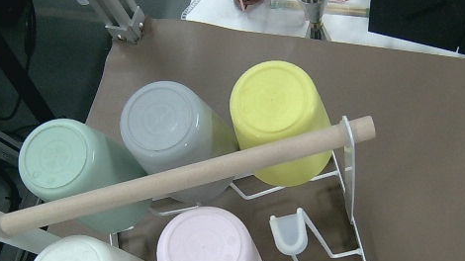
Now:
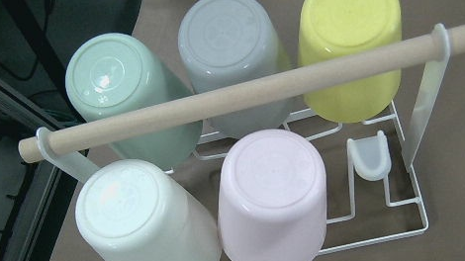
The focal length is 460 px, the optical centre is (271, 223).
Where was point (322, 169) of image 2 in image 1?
[248, 242]
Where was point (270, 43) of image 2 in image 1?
[204, 126]
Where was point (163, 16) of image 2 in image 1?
[125, 78]
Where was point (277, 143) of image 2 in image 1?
[207, 221]
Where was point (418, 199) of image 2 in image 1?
[360, 250]
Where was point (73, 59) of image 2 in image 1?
[26, 143]
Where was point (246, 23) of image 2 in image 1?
[181, 110]
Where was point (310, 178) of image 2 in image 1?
[236, 253]
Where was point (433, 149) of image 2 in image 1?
[374, 202]
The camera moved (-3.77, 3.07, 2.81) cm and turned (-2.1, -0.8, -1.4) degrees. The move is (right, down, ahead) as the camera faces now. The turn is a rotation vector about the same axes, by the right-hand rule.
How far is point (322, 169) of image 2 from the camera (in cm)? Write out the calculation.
Same point in image 1: (248, 242)
Lens distortion: small
Corrected for the turn = (248, 242) rotated by (2.1, 0.8, 1.4) degrees = (254, 225)
Shift in x = 254 − 322 = -68 px
Pixels from centre = 254 − 271 = -17 px
Depth = (focal length × move right − pixels from centre × move ahead) ÷ shift = (460 × (-3.77) − (-17) × 2.81) ÷ (-68) = (-1734.2 − (-47.77)) ÷ (-68) = -1686.43 ÷ (-68) = 24.8 cm
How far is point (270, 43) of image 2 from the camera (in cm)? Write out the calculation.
Same point in image 1: (204, 126)
Lens distortion: small
Corrected for the turn = (204, 126) rotated by (2.1, 0.8, 1.4) degrees = (213, 107)
Shift in y = 107 − 43 = 64 px
Pixels from centre = 107 − 223 = -116 px
Depth = (focal length × move down − pixels from centre × move ahead) ÷ shift = (460 × 3.07 − (-116) × 2.81) ÷ 64 = (1412.2 − (-325.96)) ÷ 64 = 1738.16 ÷ 64 = 27.2 cm
